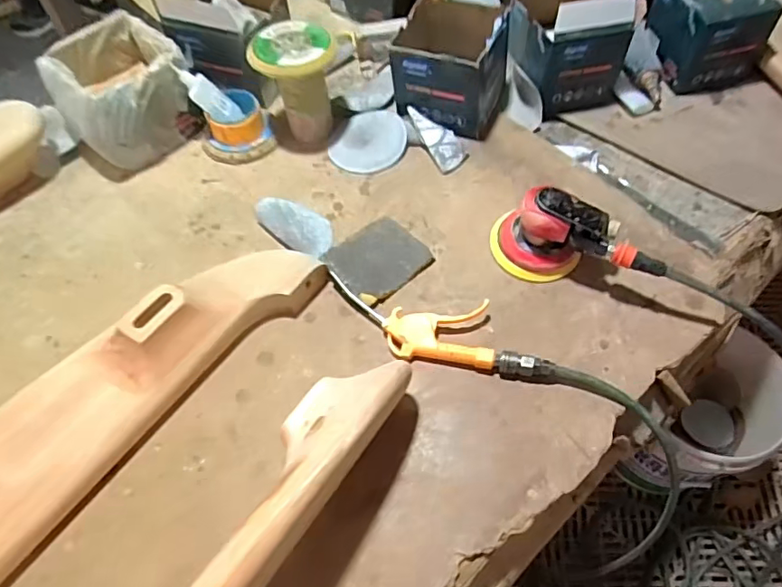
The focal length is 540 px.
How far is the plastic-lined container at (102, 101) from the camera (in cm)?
75.5
